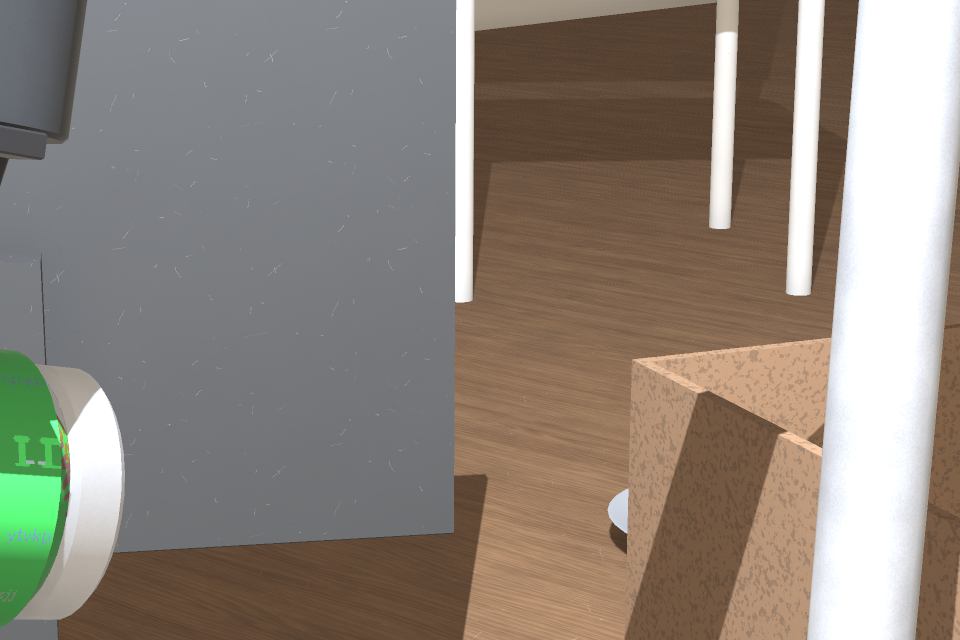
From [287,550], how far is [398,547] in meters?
0.079

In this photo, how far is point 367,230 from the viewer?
110.8 centimetres

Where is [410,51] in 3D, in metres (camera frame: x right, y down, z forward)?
(-0.038, -0.146, 1.089)

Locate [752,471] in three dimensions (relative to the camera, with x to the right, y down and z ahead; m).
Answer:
(0.135, 0.075, 0.992)

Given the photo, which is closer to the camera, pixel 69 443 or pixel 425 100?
pixel 69 443

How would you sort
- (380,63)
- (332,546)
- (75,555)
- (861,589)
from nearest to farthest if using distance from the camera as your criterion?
(75,555) < (861,589) < (380,63) < (332,546)

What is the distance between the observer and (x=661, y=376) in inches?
42.16

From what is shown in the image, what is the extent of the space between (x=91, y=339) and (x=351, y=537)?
0.188 m

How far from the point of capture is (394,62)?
108.9cm

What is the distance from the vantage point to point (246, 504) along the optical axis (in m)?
1.132

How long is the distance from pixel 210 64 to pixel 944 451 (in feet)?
1.601

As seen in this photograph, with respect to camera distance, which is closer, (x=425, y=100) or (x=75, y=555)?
(x=75, y=555)

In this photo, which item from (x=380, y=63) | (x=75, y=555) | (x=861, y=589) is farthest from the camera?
(x=380, y=63)

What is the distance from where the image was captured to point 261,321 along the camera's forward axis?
110.9 centimetres

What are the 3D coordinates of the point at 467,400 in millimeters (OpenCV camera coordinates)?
(-11, 73, 1810)

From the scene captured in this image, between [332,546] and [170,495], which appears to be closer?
[170,495]

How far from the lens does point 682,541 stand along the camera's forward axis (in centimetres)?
106.6

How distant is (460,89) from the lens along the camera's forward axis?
212.6 cm

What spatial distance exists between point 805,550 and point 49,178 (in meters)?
0.442

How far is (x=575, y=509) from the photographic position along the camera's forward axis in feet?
4.997

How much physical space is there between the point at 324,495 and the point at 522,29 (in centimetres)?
406.9

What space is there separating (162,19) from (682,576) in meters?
0.405

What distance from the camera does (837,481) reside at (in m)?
0.761
